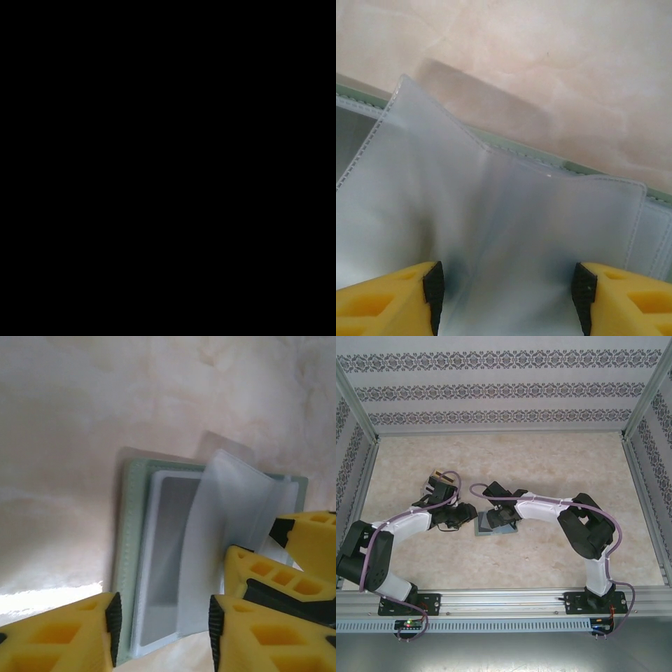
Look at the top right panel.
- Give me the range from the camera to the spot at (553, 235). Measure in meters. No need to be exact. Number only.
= 0.09
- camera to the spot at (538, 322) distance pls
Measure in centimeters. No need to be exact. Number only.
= 9
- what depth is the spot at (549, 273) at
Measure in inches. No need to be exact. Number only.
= 4
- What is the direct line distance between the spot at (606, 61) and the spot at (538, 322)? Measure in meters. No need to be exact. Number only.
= 0.09
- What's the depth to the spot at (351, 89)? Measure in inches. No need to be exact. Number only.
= 4
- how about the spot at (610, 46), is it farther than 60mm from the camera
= Yes
